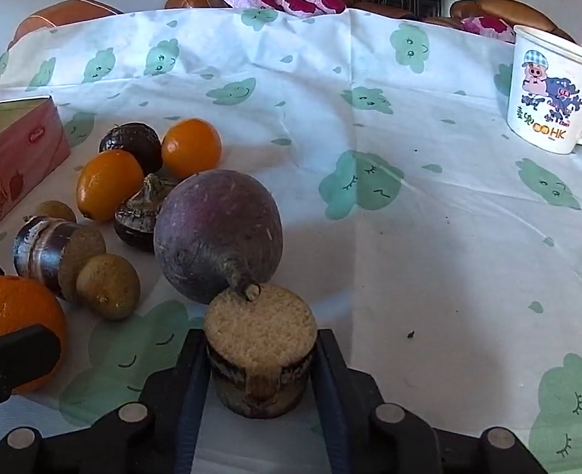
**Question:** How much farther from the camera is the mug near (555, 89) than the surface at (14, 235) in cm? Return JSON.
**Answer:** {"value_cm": 6.5}

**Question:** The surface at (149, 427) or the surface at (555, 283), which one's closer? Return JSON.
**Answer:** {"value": "surface at (149, 427)"}

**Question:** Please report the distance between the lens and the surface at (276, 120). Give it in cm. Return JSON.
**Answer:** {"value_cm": 28.0}

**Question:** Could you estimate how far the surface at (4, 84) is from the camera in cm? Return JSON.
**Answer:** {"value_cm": 40.6}

